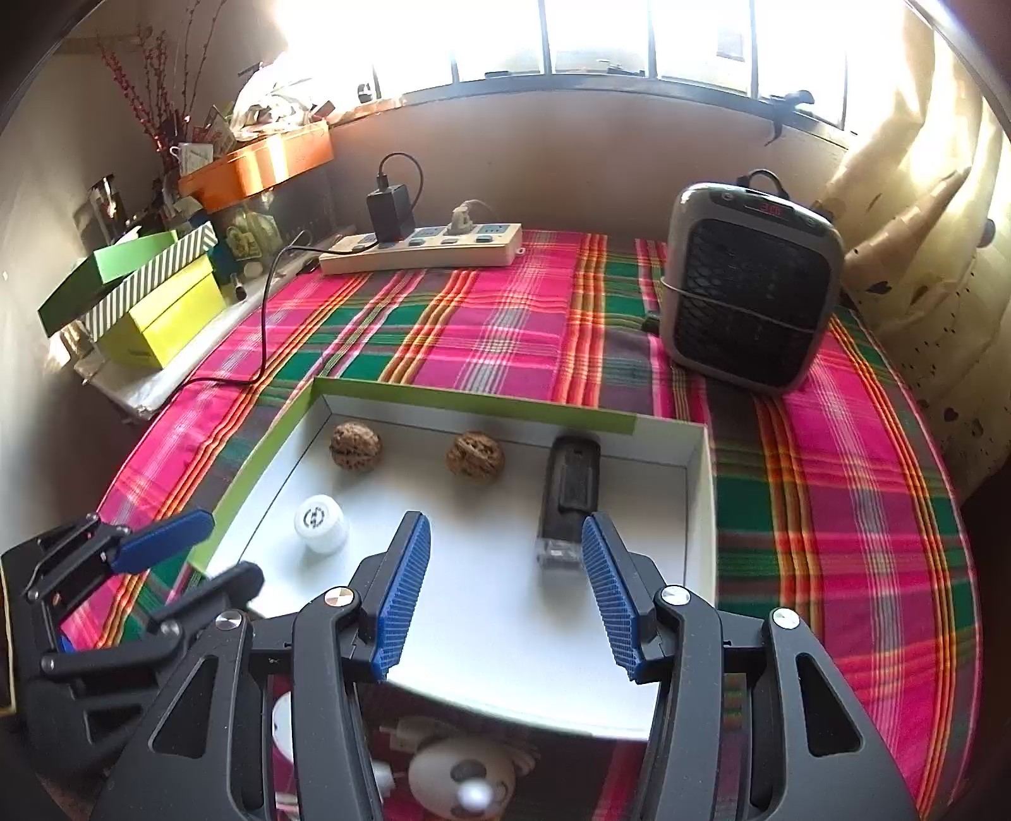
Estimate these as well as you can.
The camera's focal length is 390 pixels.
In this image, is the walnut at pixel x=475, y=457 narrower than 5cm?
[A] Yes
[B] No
A
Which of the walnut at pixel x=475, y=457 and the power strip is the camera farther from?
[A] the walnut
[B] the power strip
B
